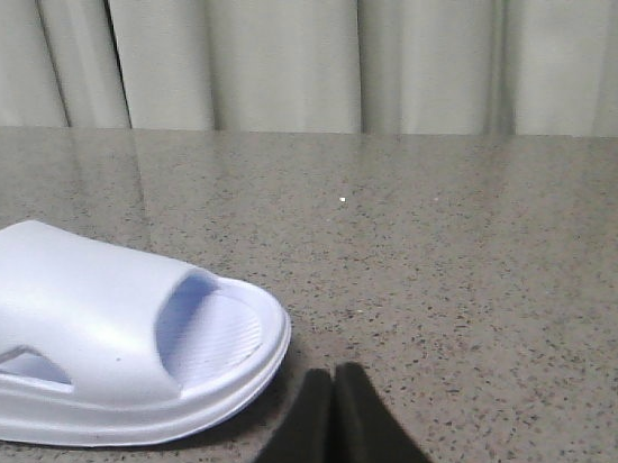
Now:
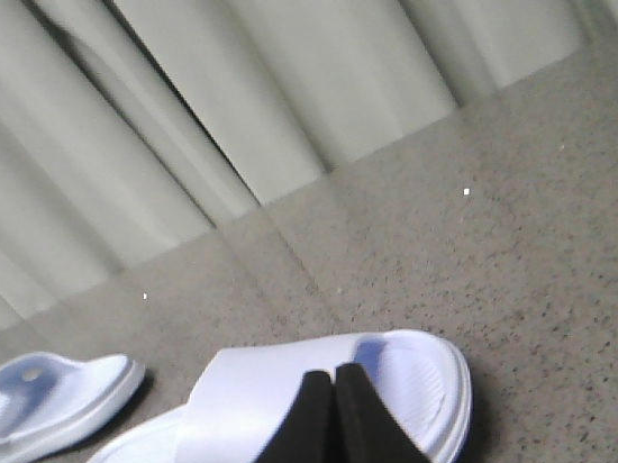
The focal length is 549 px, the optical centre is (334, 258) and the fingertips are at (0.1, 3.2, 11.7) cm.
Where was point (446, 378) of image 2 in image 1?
[267, 333]
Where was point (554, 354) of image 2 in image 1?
[367, 354]
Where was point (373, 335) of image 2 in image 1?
[208, 274]
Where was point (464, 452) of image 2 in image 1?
[247, 409]
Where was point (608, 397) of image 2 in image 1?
[400, 402]
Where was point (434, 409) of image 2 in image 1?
[240, 358]
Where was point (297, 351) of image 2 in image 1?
[120, 257]
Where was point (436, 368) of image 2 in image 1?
[260, 324]
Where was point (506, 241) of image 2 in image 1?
[361, 251]
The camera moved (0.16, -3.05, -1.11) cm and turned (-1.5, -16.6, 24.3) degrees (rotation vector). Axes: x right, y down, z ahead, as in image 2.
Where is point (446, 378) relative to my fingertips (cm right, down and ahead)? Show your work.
In image 1: (267, 333)
Lens distortion: small
Without the rotation = (267, 333) rotated by (1.5, 16.6, -24.3) degrees = (457, 307)
Parallax in y = 307 - 378 = -71 px
Pixels from centre = 307 - 258 = 49 px
Depth = (focal length * move down - pixels from centre * move ahead) / parallax = (549 * (-3.05) - 49 * (-1.11)) / (-71) = (-1674.45 - (-54.39)) / (-71) = -1620.06 / (-71) = 22.8 cm
Right of the camera = (x - centre x) * depth / focal length = (446 - 334) * 22.8 / 549 = 4.7 cm
Down from the camera = (y - centre y) * depth / focal length = (378 - 258) * 22.8 / 549 = 5.0 cm
Offset = (right, down, depth) - fingertips = (4.7, 5.0, 22.8) - (0.1, 3.2, 11.7) = (4.6, 1.8, 11.1) cm
Between the fingers? no
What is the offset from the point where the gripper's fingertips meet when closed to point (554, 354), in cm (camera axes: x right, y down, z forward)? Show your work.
In image 1: (367, 354)
Lens distortion: small
Without the rotation = (367, 354) rotated by (1.5, 16.6, -24.3) degrees = (566, 287)
Parallax in y = 287 - 354 = -67 px
Pixels from centre = 287 - 258 = 29 px
Depth = (focal length * move down - pixels from centre * move ahead) / parallax = (549 * (-3.05) - 29 * (-1.11)) / (-67) = (-1674.45 - (-32.19)) / (-67) = -1642.26 / (-67) = 24.5 cm
Right of the camera = (x - centre x) * depth / focal length = (554 - 334) * 24.5 / 549 = 9.8 cm
Down from the camera = (y - centre y) * depth / focal length = (354 - 258) * 24.5 / 549 = 4.3 cm
Offset = (right, down, depth) - fingertips = (9.8, 4.3, 24.5) - (0.1, 3.2, 11.7) = (9.7, 1.1, 12.8) cm
Between the fingers? no
